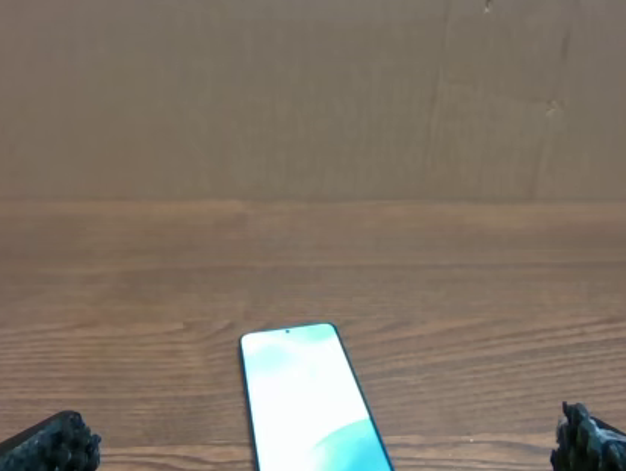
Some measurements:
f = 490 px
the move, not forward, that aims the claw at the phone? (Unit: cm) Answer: left 0.3, down 15.2
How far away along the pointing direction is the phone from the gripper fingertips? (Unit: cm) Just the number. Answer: 12.8
